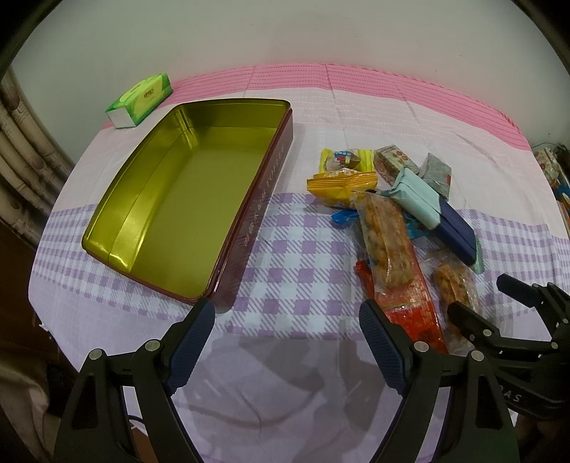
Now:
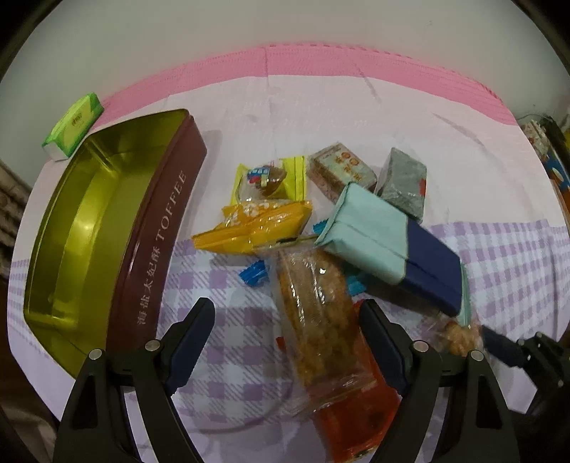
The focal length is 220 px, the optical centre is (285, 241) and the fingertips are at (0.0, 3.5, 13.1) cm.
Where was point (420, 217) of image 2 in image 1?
[447, 197]
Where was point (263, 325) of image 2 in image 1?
[344, 255]
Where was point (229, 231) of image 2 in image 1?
[333, 181]
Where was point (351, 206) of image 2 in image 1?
[407, 177]
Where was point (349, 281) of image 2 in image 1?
[405, 226]
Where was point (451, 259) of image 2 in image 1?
[468, 228]
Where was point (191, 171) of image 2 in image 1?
[286, 148]
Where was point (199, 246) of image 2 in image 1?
[310, 189]
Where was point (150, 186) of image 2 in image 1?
[267, 145]
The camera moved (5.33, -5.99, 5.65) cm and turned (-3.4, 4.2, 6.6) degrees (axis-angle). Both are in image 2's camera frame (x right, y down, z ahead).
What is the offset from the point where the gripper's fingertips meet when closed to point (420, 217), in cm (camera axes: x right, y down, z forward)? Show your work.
Same point in image 1: (447, 197)
Lens distortion: too large to triangulate
Depth by eye ≈ 13.3 cm
Right of the camera ≈ 9.4 cm
Down from the camera ≈ -1.7 cm
From the fingertips = (right, down, depth) − fingertips = (9.4, -1.7, 13.3) − (0.0, 3.5, 13.1) = (9.4, -5.2, 0.2) cm
If I closed now, would that point be between the fingertips? no
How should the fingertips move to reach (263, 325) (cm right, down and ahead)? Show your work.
Same point in image 1: (344, 255)
Lens distortion: small
Without the rotation = (344, 255) rotated by (3.4, -4.2, -6.6) degrees = (327, 236)
Parallax in y = 236 − 325 = -89 px
Pixels from centre = 236 − 241 = -5 px
Depth = (focal length × move down − pixels from centre × move ahead) / parallax = (220 × (-5.99) − (-5) × 5.65) / (-89) = (-1317.8 − (-28.25)) / (-89) = -1289.55 / (-89) = 14.5 cm
Right of the camera ≈ -1.5 cm
Down from the camera ≈ 5.9 cm
From the fingertips = (right, down, depth) − fingertips = (-1.5, 5.9, 14.5) − (0.0, 3.5, 13.1) = (-1.5, 2.4, 1.4) cm
If I closed now, would that point be between the fingertips? no
